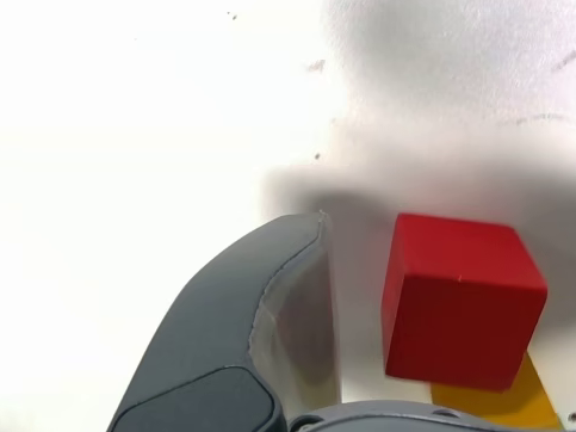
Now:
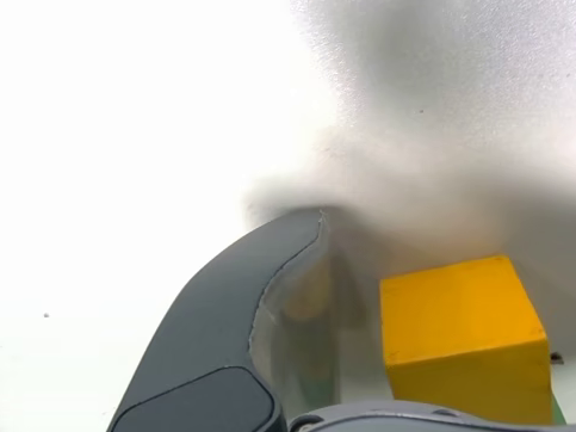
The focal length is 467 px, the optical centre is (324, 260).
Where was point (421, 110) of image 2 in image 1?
hidden
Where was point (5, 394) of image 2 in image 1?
out of view
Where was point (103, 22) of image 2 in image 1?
[215, 214]
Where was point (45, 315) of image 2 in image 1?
hidden
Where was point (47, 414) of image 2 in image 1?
out of view
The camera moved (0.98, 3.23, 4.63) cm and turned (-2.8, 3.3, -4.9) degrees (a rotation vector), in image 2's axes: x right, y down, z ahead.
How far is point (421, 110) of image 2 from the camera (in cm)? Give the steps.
Same point in image 1: hidden, so can't triangulate
Depth: about 12.3 cm
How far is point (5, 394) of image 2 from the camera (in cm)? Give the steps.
Same point in image 1: out of view, so can't triangulate
Depth: about 19.8 cm
